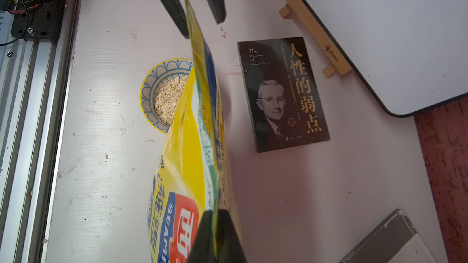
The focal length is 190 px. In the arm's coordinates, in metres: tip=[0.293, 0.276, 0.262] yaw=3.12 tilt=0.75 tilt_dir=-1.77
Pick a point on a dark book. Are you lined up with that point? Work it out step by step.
Dark book: pixel (288, 116)
Going straight down, the gripper lands at: (191, 184)
Offset right in the picture ≈ 0.178 m
Offset up in the picture ≈ 0.115 m
Picture right, in the arm's axes = (cos(yaw), sin(yaw)) = (cos(3.12), sin(3.12)) = (-1.000, 0.022)
Picture up, in the arm's axes = (-sin(yaw), cos(yaw)) = (-0.022, -1.000)
Move = offset right × picture right + offset up × picture up = 0.178 × (-1.000, 0.022) + 0.115 × (-0.022, -1.000) = (-0.181, -0.111) m
New position = tip + move = (0.293, 0.276) + (-0.181, -0.111) = (0.112, 0.165) m
Distance to move = √((-0.181)² + (-0.111)²) = 0.212 m
Lined up (within 0.02 m)? 0.212 ≥ 0.02, so no
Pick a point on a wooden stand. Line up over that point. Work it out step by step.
Wooden stand: pixel (295, 5)
Going straight down, the gripper lands at: (191, 184)
Offset right in the picture ≈ 0.188 m
Offset up in the picture ≈ 0.315 m
Picture right, in the arm's axes = (cos(yaw), sin(yaw)) = (cos(3.12), sin(3.12)) = (-1.000, 0.022)
Picture up, in the arm's axes = (-sin(yaw), cos(yaw)) = (-0.022, -1.000)
Move = offset right × picture right + offset up × picture up = 0.188 × (-1.000, 0.022) + 0.315 × (-0.022, -1.000) = (-0.195, -0.311) m
New position = tip + move = (0.293, 0.276) + (-0.195, -0.311) = (0.098, -0.035) m
Distance to move = √((-0.195)² + (-0.311)²) = 0.367 m
Lined up already (within 0.02 m)? 0.367 ≥ 0.02, so no
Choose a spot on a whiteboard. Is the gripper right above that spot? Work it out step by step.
Whiteboard: pixel (399, 3)
Going straight down, the gripper lands at: (191, 184)
Offset right in the picture ≈ 0.302 m
Offset up in the picture ≈ 0.256 m
Picture right, in the arm's axes = (cos(yaw), sin(yaw)) = (cos(3.12), sin(3.12)) = (-1.000, 0.022)
Picture up, in the arm's axes = (-sin(yaw), cos(yaw)) = (-0.022, -1.000)
Move = offset right × picture right + offset up × picture up = 0.302 × (-1.000, 0.022) + 0.256 × (-0.022, -1.000) = (-0.308, -0.249) m
New position = tip + move = (0.293, 0.276) + (-0.308, -0.249) = (-0.015, 0.027) m
Distance to move = √((-0.308)² + (-0.249)²) = 0.396 m
Lined up (within 0.02 m)? 0.396 ≥ 0.02, so no
